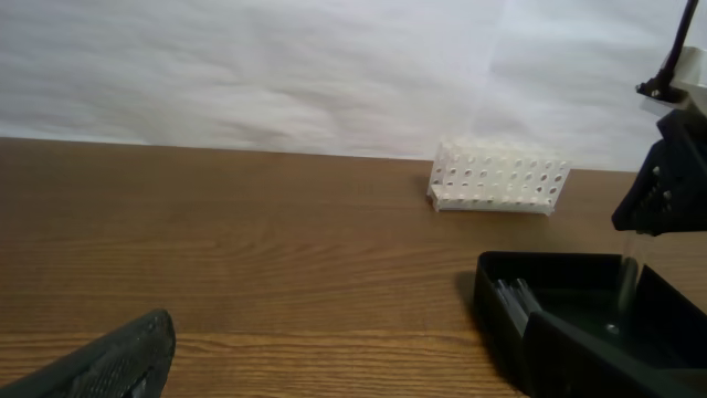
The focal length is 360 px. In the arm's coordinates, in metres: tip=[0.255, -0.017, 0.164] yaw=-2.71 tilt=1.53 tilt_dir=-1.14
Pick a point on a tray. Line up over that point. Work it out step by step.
Tray: at (552, 353)
Going straight down, the gripper lands: below the picture
Gap right in the picture ≈ 0.046 m
Gap up in the picture ≈ -0.011 m (as if seen from straight overhead; perspective puts the point's pixel above the landing spot)
Picture right, in the arm's axes = (cos(yaw), sin(yaw)) = (cos(-2.71), sin(-2.71)) = (-0.908, -0.418)
Picture up, in the arm's axes = (-sin(yaw), cos(yaw)) = (0.418, -0.908)
Move = gap right · picture right + gap up · picture up = 0.046 · (-0.908, -0.418) + (-0.011) · (0.418, -0.908) = (-0.046, -0.009) m
Target = tip + move = (0.255, -0.017) + (-0.046, -0.009) = (0.209, -0.026) m
Distance to move = √((-0.046)² + (-0.009)²) = 0.047 m
Lined up already (within 0.02 m)? 0.047 ≥ 0.02, so no
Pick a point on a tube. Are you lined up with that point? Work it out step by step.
Tube: at (628, 273)
Going straight down, the gripper lands: below the picture
Gap right in the picture ≈ 0.266 m
Gap up in the picture ≈ 0.192 m
Picture right, in the arm's axes = (cos(yaw), sin(yaw)) = (cos(-2.71), sin(-2.71)) = (-0.908, -0.418)
Picture up, in the arm's axes = (-sin(yaw), cos(yaw)) = (0.418, -0.908)
Move = gap right · picture right + gap up · picture up = 0.266 · (-0.908, -0.418) + 0.192 · (0.418, -0.908) = (-0.161, -0.286) m
Target = tip + move = (0.255, -0.017) + (-0.161, -0.286) = (0.094, -0.303) m
Distance to move = √((-0.161)² + (-0.286)²) = 0.328 m
Lined up (within 0.02 m)? 0.328 ≥ 0.02, so no
